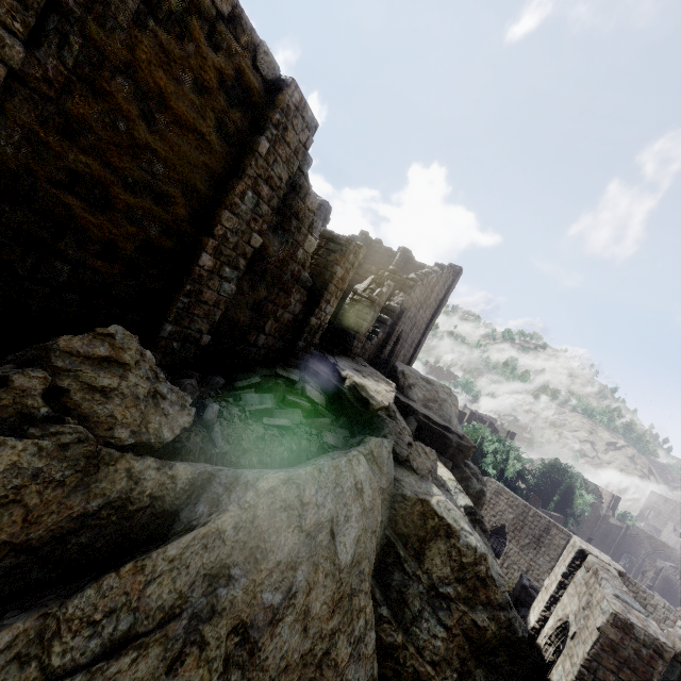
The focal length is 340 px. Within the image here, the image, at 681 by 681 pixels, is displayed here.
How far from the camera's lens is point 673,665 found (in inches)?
321

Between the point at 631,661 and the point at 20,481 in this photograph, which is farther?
the point at 631,661

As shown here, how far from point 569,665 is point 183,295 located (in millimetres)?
13530

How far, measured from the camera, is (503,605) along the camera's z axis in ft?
32.0

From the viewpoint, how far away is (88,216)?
534cm

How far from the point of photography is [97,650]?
11.7 feet

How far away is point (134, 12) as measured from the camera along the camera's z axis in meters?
4.76

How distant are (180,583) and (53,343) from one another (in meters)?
3.42

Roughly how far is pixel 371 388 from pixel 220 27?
9890 millimetres

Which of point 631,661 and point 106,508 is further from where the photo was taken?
point 631,661

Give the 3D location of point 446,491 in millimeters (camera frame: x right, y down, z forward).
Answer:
(4015, 5710, 12914)

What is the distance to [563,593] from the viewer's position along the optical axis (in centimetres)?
1260

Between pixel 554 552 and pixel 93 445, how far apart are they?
3427cm

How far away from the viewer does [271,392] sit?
10.0 meters

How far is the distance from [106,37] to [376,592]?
12.1m

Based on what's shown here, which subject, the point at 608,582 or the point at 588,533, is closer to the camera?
the point at 608,582

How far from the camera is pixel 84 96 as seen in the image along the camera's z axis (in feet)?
15.4

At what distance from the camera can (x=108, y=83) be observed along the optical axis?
4836mm

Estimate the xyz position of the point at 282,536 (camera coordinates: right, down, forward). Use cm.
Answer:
(-98, 332, 575)

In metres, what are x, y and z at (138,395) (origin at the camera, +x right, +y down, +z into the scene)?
(-2.83, 0.77, 4.77)

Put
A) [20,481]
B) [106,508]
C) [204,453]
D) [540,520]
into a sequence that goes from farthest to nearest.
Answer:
[540,520]
[204,453]
[106,508]
[20,481]

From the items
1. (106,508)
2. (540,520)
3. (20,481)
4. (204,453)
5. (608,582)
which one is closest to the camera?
(20,481)

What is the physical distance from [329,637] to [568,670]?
24.1ft
